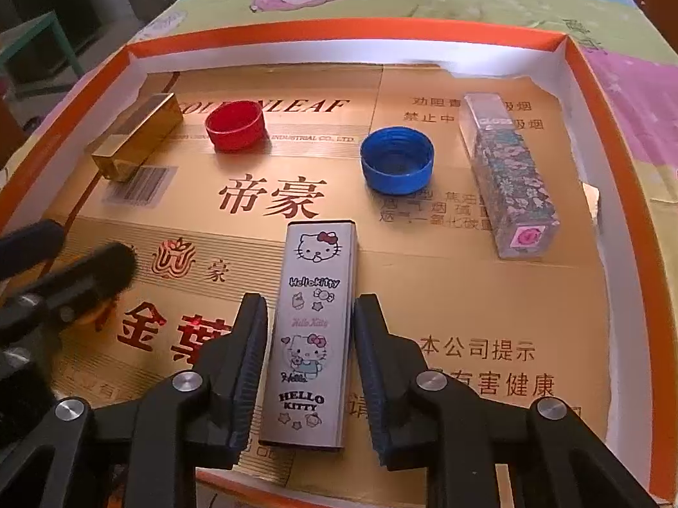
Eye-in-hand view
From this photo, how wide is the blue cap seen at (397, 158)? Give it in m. 0.030 m
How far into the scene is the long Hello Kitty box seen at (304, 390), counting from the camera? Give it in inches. 4.3 in
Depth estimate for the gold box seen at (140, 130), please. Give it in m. 0.200 m
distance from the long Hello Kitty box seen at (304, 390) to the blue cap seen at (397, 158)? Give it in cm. 10.1 cm
